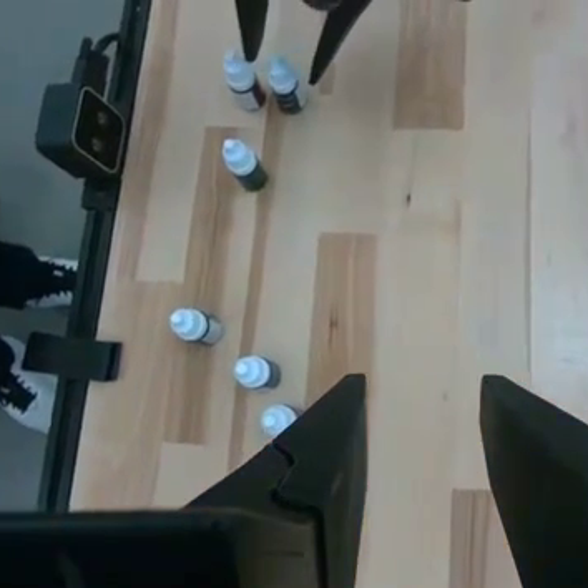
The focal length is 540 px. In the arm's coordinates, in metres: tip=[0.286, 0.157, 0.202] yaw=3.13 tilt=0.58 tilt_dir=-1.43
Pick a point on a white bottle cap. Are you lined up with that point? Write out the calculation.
White bottle cap: pixel (276, 412)
Where the gripper would land: (426, 412)
Error right in the picture ≈ -0.081 m
Error up in the picture ≈ -0.001 m
Picture right, in the arm's axes = (cos(yaw), sin(yaw)) = (cos(3.13), sin(3.13)) = (-1.000, 0.012)
Picture up, in the arm's axes = (-sin(yaw), cos(yaw)) = (-0.012, -1.000)
Move = error right × picture right + error up × picture up = -0.081 × (-1.000, 0.012) + (-0.001) × (-0.012, -1.000) = (0.081, 0.000) m
Goal = tip + move = (0.286, 0.157) + (0.081, 0.000) = (0.367, 0.157) m
Distance to move = √(0.081² + 0.000²) = 0.081 m
Lined up (within 0.02 m)? 0.081 ≥ 0.02, so no
